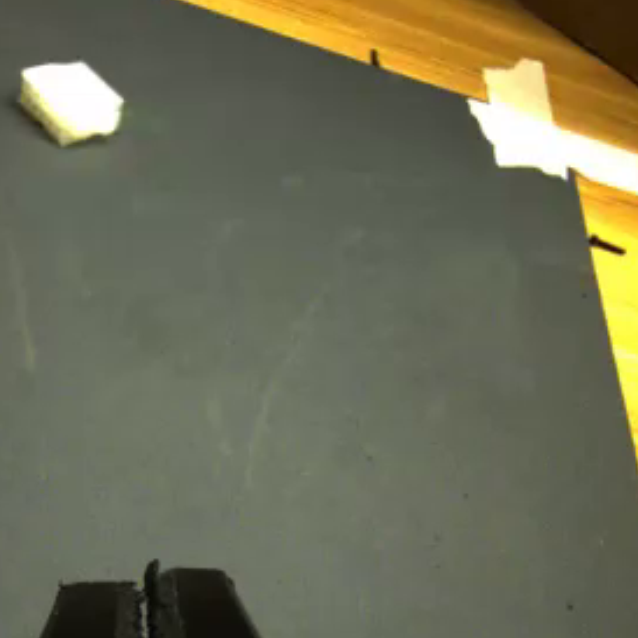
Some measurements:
> would the small white terminal be more than 5 cm across
Answer in JSON.
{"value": false}
> Depth of the small white terminal from the viewer in cm? Answer in JSON.
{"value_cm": 37.8}
